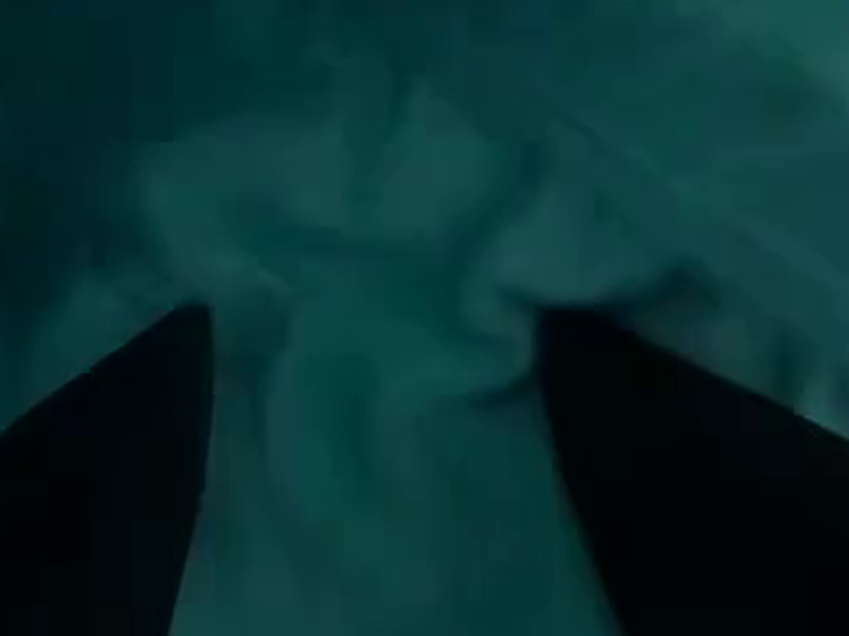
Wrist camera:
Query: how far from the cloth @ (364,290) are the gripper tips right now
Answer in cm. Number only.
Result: 2.1
